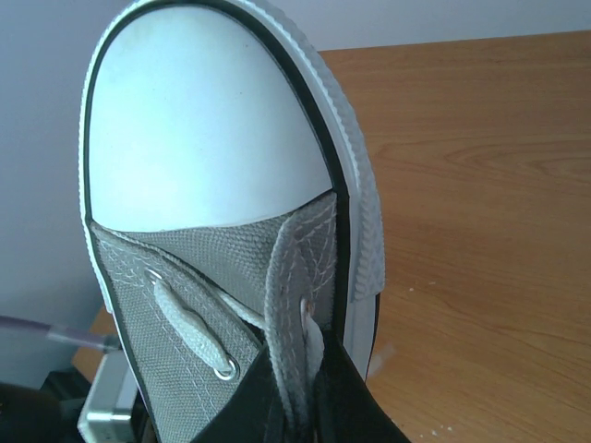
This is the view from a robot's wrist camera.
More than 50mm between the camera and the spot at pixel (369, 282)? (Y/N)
Y
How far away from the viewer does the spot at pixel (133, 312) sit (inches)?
4.1in
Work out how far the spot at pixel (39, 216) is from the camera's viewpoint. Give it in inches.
24.0in
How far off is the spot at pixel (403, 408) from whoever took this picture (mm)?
372mm
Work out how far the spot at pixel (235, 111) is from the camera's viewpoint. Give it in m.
0.080m
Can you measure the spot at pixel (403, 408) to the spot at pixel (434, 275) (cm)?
14.6cm
